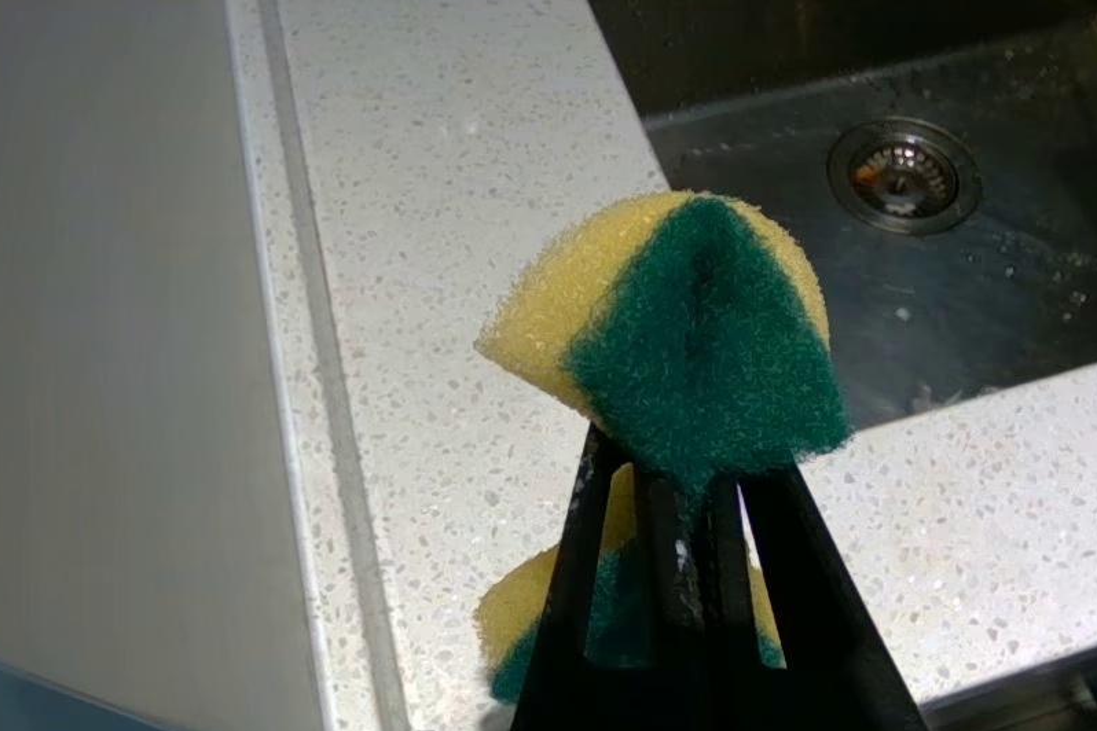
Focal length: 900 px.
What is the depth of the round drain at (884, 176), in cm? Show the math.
Actual span: about 11.7 cm
Edge pixels: (829, 176), (978, 176)
Apparent span = 978 - 829 = 149 px
Depth = focal length * actual span / apparent span = 900 * 11.7 / 149 = 70.7 cm
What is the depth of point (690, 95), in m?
0.708
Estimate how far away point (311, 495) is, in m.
0.321
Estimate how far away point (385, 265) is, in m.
0.383
